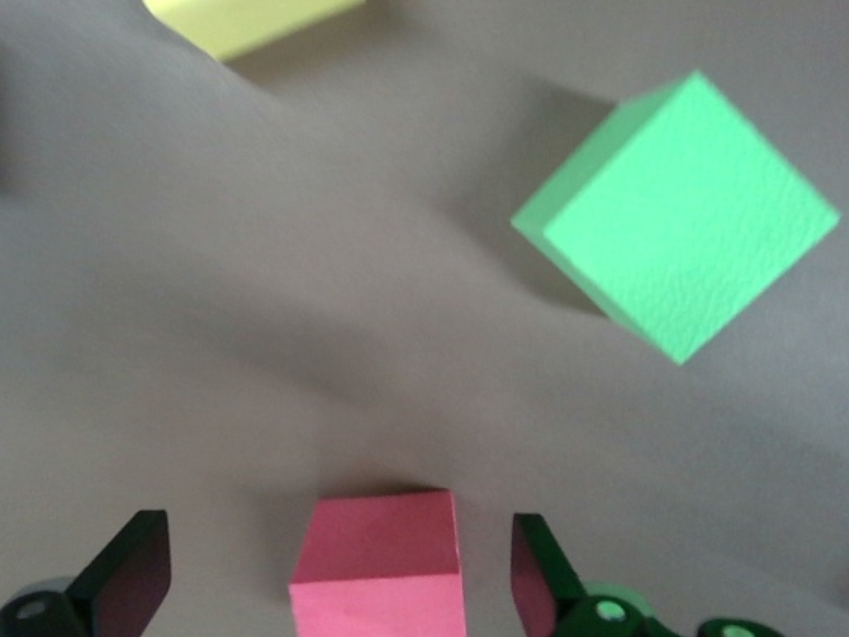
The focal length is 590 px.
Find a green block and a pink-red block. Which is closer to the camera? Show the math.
Green block: pixel (675, 214), depth ≈ 16.8 cm
Pink-red block: pixel (377, 583), depth ≈ 20.8 cm
Depths: 16.8 < 20.8
Closer: green block
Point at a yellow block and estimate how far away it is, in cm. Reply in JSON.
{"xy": [229, 3], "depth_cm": 18.0}
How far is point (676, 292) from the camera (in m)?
0.17
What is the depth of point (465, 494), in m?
0.26
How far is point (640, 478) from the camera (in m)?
0.25
